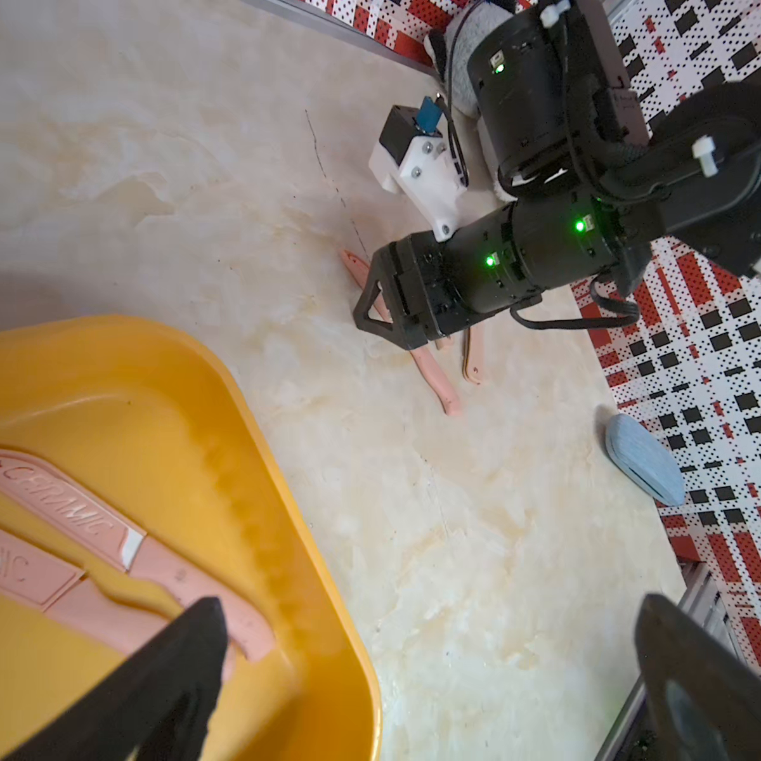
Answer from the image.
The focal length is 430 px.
The axial distance from the jaws to the salmon-pink fruit knife @ x=39, y=487 is 3.8 inches.
The side-to-side move that centers the gripper on the salmon-pink fruit knife @ x=39, y=487 is 7.3 inches left.
